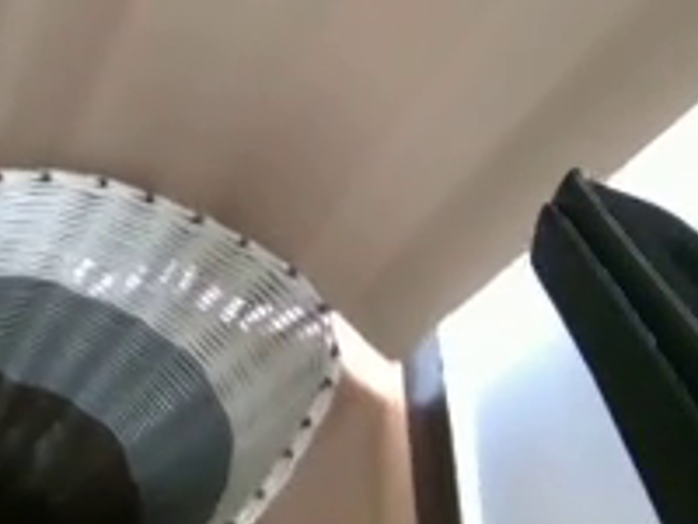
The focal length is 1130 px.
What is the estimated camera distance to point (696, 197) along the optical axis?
1.098 meters

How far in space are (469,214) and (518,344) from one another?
14.5 cm

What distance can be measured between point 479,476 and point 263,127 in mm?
449

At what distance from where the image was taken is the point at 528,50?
3.588 feet

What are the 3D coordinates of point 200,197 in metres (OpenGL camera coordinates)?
(-0.166, 0.072, -1.266)

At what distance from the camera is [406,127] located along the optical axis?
1181mm

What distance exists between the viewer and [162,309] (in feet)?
3.065

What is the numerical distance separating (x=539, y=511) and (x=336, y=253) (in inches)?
14.25

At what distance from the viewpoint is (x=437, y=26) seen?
1064mm

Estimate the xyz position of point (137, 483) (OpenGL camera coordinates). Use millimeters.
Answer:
(-196, -208, -1049)

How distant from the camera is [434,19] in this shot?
1.056 metres

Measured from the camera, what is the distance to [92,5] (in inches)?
39.11

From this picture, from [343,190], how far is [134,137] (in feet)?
0.783

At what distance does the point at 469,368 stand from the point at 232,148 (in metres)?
0.372

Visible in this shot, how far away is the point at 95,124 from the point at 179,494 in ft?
1.282

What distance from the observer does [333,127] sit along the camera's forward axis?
3.862 feet

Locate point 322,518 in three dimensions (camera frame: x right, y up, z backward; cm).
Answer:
(-3.4, -28.8, -130.6)

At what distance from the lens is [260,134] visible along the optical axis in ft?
3.858
